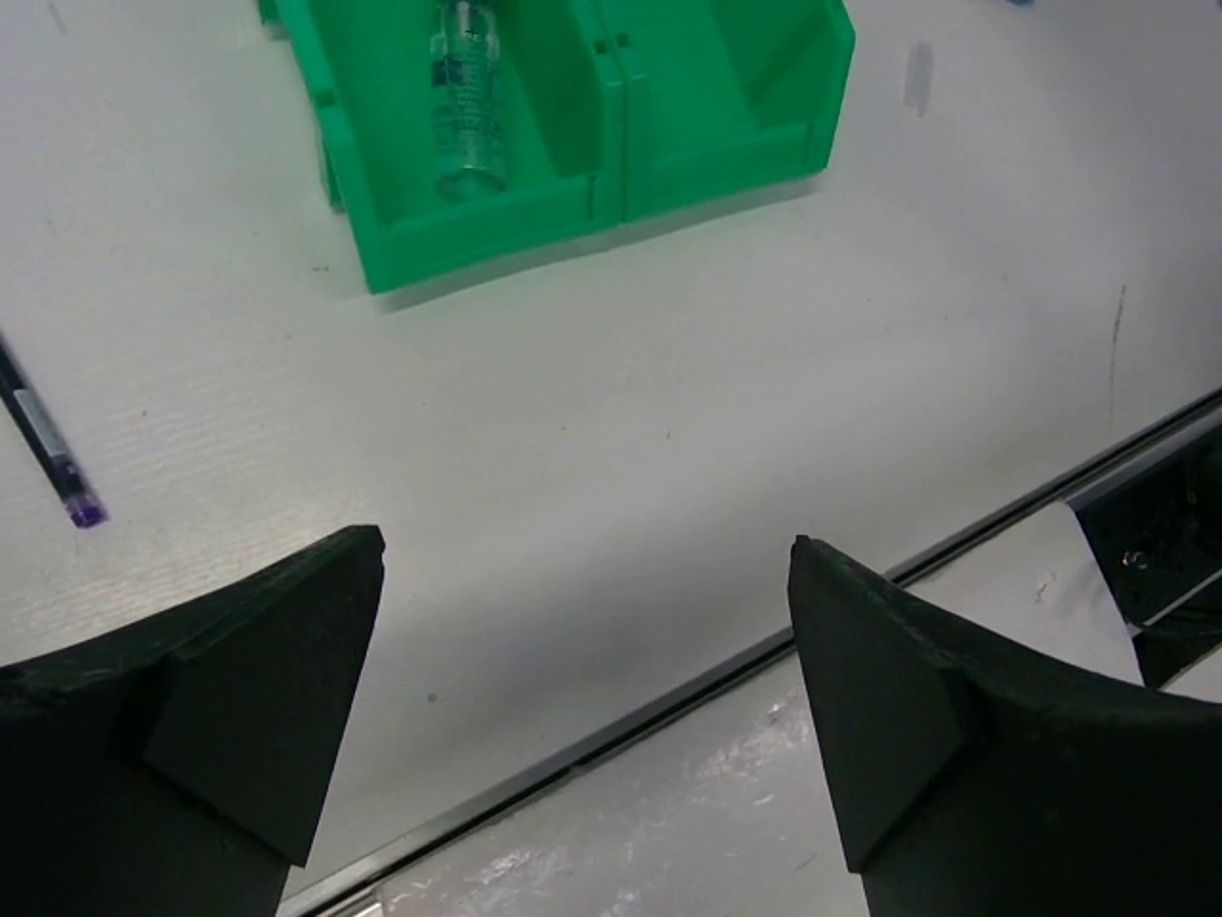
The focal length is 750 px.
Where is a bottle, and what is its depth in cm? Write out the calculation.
Position in the image: (468, 132)
Edge pixels: (433, 101), (498, 98)
Apparent size = √((498 − 433)² + (101 − 98)²) = 65 px
True size ≈ 3.0 cm
Depth = focal length × true size ÷ apparent size = 750 × 3.0 ÷ 65 = 34.6 cm
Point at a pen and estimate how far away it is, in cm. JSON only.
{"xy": [44, 440], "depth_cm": 28.6}
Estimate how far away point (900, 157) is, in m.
0.437
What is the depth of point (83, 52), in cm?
31.9
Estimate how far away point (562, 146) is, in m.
0.352
